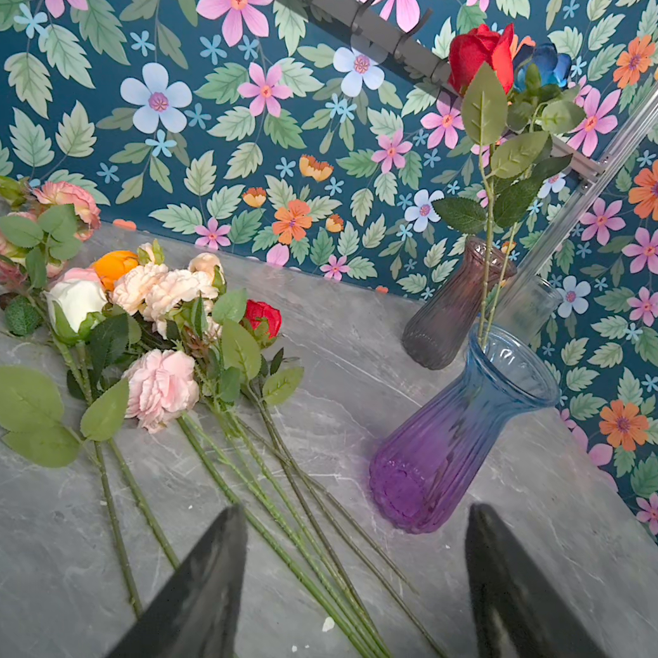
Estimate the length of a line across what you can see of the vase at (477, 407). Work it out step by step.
Actual size ≈ 23.5 cm
Edges: (381, 512), (531, 350)
Size in the image = sqrt((531 - 381)^2 + (512 - 350)^2) = 221 px
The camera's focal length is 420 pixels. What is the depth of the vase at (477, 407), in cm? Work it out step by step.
Distance = focal length * actual size / size in the image = 420 * 23.5 / 221 = 44.7 cm
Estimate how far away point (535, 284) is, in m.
0.797
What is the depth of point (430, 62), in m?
0.646
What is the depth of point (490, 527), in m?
0.082
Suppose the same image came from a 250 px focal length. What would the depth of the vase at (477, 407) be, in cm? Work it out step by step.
Distance = focal length * actual size / size in the image = 250 * 23.5 / 221 = 26.6 cm
